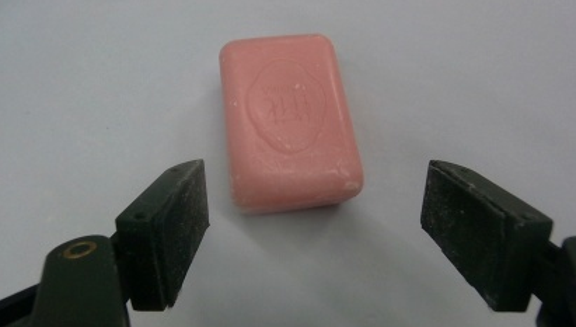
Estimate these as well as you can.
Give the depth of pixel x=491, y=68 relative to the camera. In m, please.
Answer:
0.162 metres
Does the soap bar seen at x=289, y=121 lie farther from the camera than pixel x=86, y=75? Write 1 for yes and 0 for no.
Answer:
0
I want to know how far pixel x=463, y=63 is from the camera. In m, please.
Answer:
0.163 metres
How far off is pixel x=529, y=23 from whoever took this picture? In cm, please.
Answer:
17.3 centimetres
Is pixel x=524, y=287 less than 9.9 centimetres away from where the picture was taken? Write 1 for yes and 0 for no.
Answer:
1
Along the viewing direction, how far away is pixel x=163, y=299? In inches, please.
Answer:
2.7 inches
